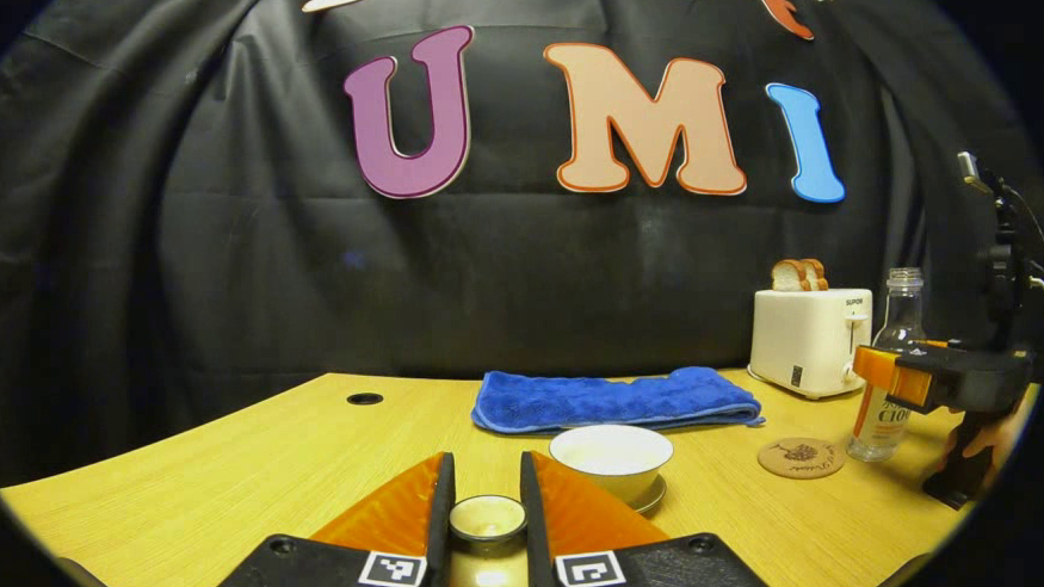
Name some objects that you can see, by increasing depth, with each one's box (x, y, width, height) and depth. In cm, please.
- white bowl: [550, 425, 124, 80], 21.9 cm
- blue towel: [471, 366, 294, 67], 40.3 cm
- bread slice: [772, 259, 41, 32], 42.7 cm
- orange letter: [544, 43, 202, 151], 51.0 cm
- purple letter: [344, 26, 130, 172], 58.8 cm

